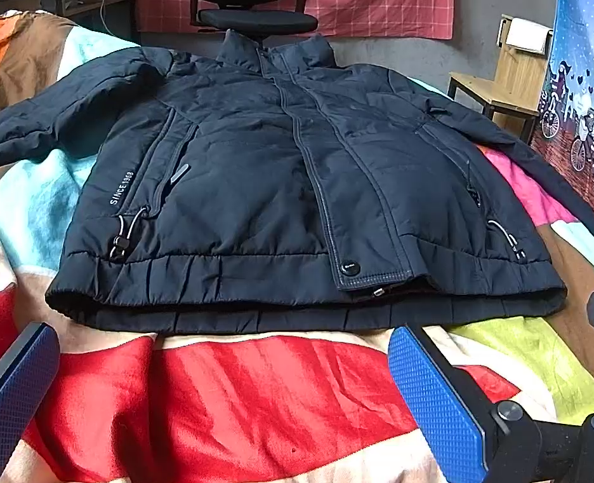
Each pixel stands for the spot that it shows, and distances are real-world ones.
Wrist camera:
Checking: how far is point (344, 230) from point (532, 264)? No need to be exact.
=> 0.23m
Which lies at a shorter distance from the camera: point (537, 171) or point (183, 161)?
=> point (183, 161)
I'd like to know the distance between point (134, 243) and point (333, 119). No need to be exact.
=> 0.33m
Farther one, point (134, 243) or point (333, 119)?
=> point (333, 119)
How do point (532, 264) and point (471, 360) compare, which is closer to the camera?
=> point (471, 360)
